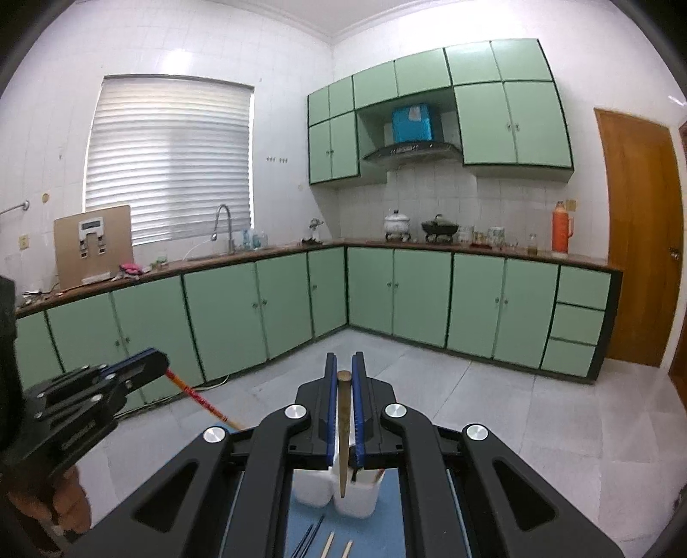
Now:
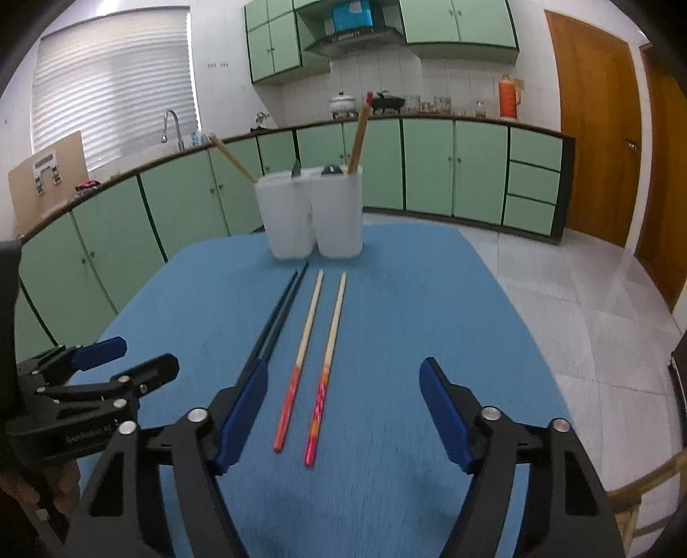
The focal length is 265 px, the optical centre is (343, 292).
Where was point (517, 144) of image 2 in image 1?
[566, 284]
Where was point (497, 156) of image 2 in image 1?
[544, 297]
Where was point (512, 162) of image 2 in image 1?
[558, 304]
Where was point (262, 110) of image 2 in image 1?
[317, 216]
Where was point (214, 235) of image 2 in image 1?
[251, 349]
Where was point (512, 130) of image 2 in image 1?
[562, 268]
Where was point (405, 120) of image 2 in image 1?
[456, 255]
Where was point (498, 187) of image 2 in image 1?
[541, 330]
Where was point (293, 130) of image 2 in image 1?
[345, 247]
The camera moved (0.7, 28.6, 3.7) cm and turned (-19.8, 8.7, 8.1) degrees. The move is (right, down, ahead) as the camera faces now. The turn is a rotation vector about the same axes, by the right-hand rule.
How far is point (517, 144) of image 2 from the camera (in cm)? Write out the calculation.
In image 1: (566, 284)
Lens distortion: too large to triangulate
Estimated depth ≈ 118.1 cm
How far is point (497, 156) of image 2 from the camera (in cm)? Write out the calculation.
In image 1: (544, 297)
Lens distortion: too large to triangulate
Estimated depth ≈ 130.5 cm
